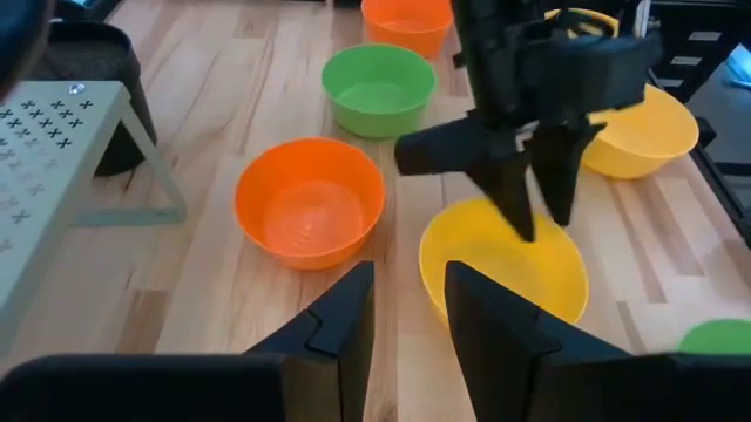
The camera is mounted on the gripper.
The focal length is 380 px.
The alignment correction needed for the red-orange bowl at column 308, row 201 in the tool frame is 7.7 cm to the left and 5.4 cm down.
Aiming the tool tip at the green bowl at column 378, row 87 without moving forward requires 1.1 cm to the left and 4.4 cm up.
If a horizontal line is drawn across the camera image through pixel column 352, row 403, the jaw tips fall above it.
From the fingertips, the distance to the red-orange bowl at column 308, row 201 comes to 26.1 cm.
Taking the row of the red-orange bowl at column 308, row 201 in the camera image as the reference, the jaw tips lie below it.
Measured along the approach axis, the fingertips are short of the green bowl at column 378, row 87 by 38.1 cm.
